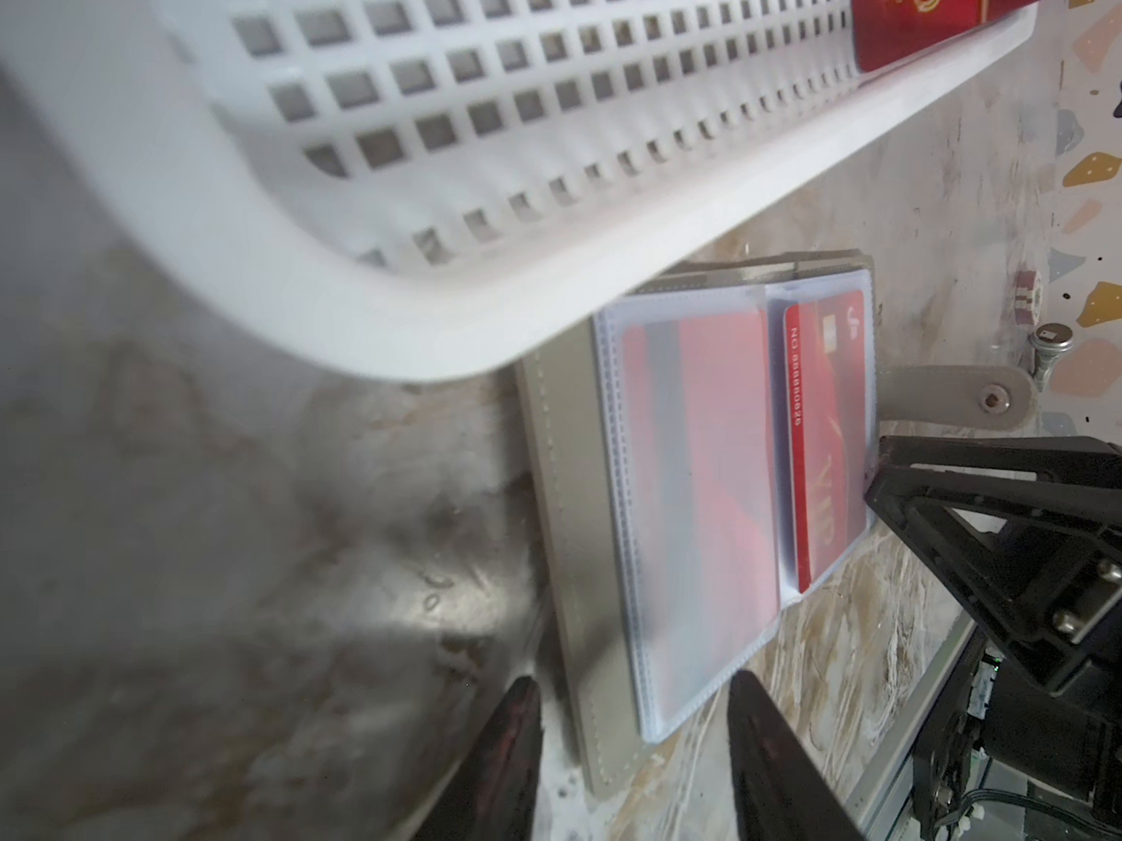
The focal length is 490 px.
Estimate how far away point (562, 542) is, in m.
0.099
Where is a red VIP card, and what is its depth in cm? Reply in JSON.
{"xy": [825, 327], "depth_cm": 15.0}
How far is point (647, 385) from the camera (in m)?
0.106
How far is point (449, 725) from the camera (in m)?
0.095
